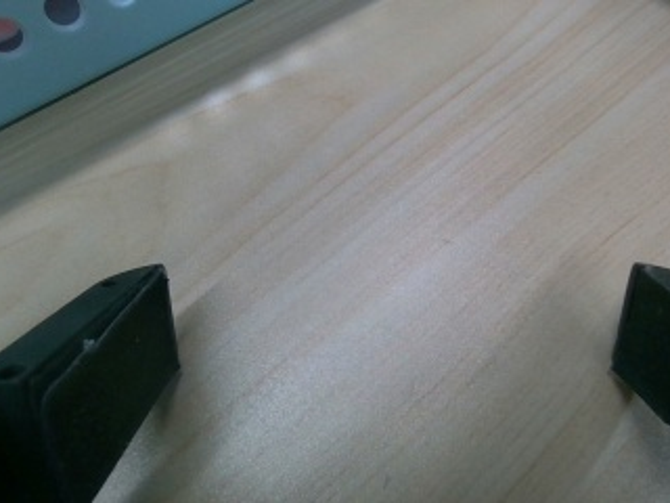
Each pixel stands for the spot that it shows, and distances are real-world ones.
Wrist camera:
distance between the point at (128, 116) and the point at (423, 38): 91 mm
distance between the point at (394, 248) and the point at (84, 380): 70 mm
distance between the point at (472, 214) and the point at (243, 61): 82 mm
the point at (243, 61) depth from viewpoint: 138 mm
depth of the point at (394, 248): 109 mm
